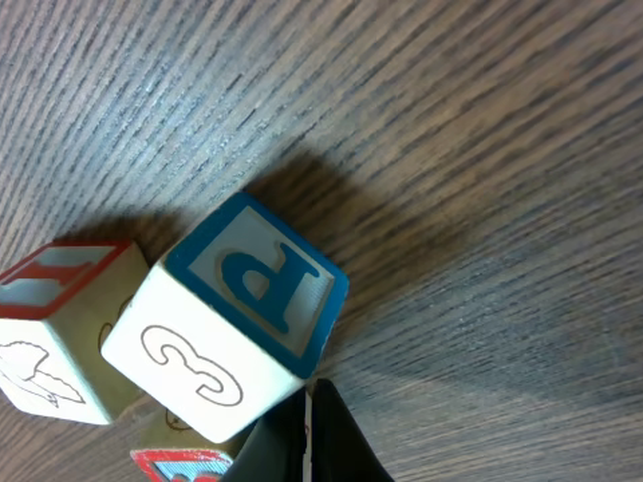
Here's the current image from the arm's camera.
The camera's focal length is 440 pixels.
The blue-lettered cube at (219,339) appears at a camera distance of 2.8 inches.
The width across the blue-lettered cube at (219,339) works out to 1.2 inches.
